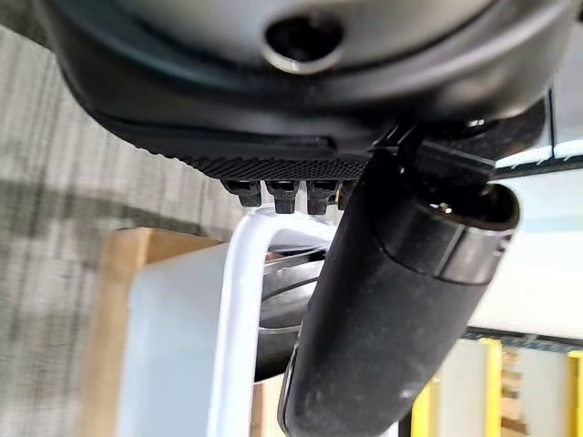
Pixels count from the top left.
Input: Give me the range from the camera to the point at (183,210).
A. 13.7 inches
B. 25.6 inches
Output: B
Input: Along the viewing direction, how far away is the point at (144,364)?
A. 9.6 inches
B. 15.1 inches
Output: B
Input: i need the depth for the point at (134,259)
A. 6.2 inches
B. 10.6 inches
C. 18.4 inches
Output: C
